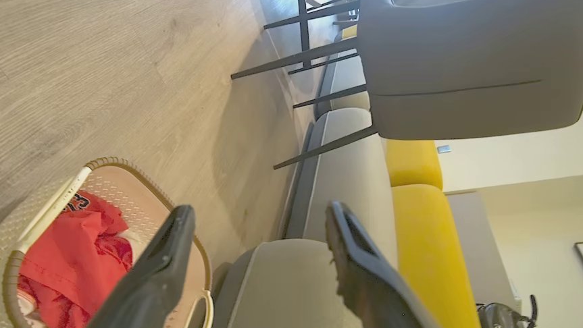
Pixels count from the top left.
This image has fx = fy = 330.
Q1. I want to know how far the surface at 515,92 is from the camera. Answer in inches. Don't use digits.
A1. Thirty-five inches

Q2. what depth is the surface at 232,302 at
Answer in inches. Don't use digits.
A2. Twenty-seven inches

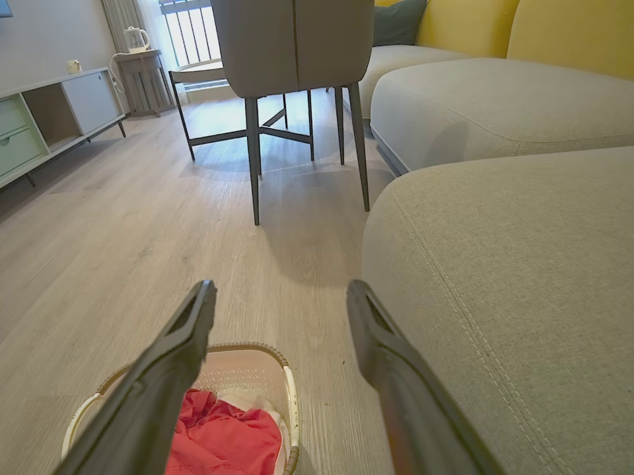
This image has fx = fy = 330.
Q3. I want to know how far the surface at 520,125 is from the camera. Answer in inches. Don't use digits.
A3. Twenty-six inches

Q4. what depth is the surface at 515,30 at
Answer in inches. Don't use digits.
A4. Sixty-four inches

